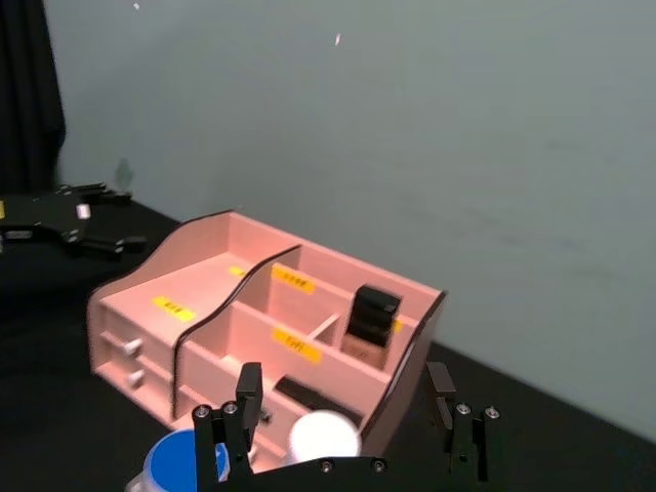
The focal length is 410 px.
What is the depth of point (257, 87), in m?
0.633
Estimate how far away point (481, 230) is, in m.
0.507
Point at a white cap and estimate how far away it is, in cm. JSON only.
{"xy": [323, 435], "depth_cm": 20.1}
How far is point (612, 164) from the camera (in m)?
0.419
